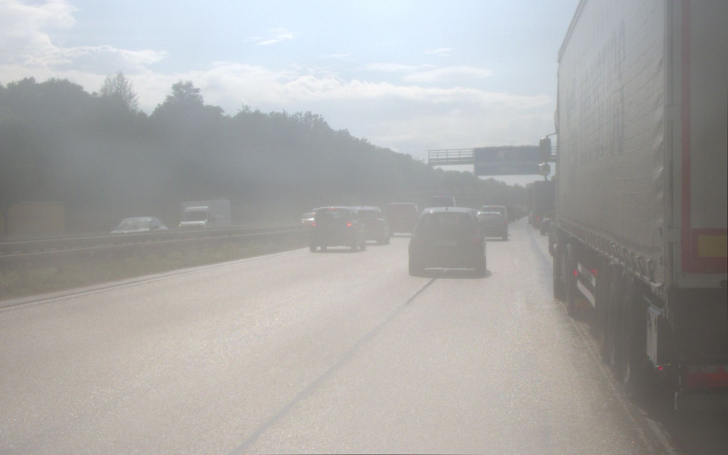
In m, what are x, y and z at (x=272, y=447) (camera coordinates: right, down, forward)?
(-0.56, 1.40, 8.12)

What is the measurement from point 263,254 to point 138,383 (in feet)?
98.0

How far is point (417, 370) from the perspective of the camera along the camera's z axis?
12.3 meters

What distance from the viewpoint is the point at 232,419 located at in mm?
9100

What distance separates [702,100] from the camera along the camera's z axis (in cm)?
704

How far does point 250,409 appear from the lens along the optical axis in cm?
972

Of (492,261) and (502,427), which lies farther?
(492,261)

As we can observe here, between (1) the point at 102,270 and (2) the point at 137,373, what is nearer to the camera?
(2) the point at 137,373

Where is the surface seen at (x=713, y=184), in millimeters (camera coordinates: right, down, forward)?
(1905, -210, 7041)

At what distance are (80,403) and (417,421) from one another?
2.64 meters

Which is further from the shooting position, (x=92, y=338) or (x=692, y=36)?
(x=92, y=338)

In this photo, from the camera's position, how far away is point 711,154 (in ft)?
23.1

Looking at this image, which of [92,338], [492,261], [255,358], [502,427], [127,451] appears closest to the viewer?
[127,451]

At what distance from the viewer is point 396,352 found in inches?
539

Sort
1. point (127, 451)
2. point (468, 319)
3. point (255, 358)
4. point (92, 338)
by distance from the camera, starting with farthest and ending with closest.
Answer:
point (468, 319) → point (92, 338) → point (255, 358) → point (127, 451)

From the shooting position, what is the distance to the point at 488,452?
322 inches

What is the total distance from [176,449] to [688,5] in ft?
13.4

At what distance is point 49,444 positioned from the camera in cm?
822

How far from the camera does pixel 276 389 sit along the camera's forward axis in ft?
35.3

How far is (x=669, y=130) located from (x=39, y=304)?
47.1 ft

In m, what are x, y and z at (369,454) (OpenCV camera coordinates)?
(0.05, 1.42, 8.02)

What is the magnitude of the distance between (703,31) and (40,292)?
17577mm

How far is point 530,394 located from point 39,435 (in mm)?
4272
